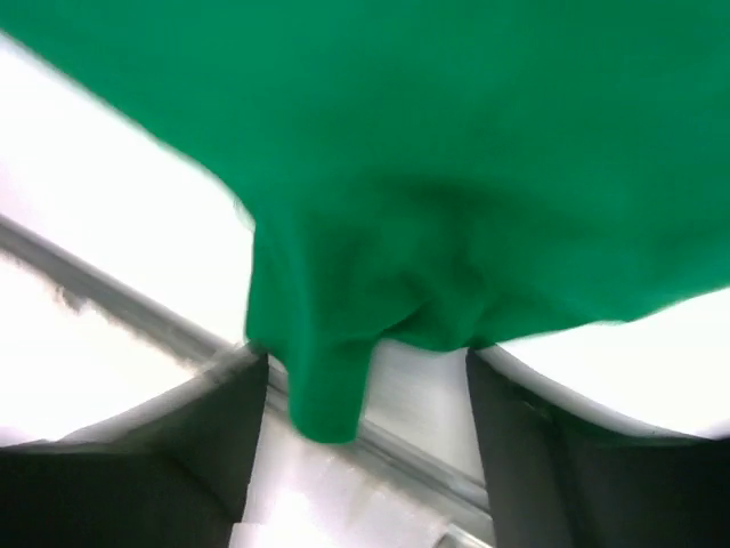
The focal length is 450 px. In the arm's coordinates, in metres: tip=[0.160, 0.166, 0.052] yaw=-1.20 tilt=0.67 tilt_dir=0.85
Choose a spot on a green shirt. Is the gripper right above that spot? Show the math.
Green shirt: at (460, 171)
Where the gripper would land: (400, 307)
Offset right in the picture: about 0.023 m
Offset up in the picture: about 0.056 m
Picture right, in the arm's axes = (cos(yaw), sin(yaw)) = (cos(-1.20), sin(-1.20)) = (0.362, -0.932)
Picture up, in the arm's axes = (-sin(yaw), cos(yaw)) = (0.932, 0.362)
Move = offset right * picture right + offset up * picture up = 0.023 * (0.362, -0.932) + 0.056 * (0.932, 0.362) = (0.061, -0.001) m
Target = tip + move = (0.160, 0.166) + (0.061, -0.001) = (0.221, 0.165) m
Distance to move = sqrt(0.061^2 + (-0.001)^2) = 0.061 m
Lined up (within 0.02 m)? 0.061 >= 0.02, so no
